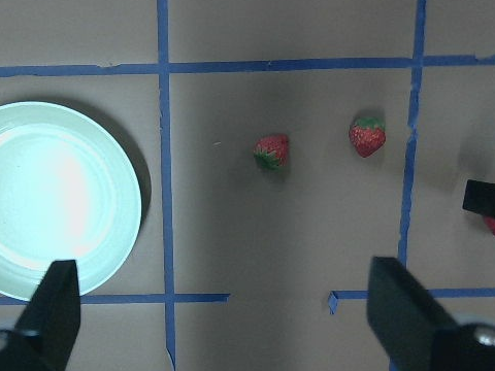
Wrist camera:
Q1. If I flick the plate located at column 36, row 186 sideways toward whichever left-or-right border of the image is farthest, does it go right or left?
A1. right

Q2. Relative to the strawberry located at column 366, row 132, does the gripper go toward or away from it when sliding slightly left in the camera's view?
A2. away from

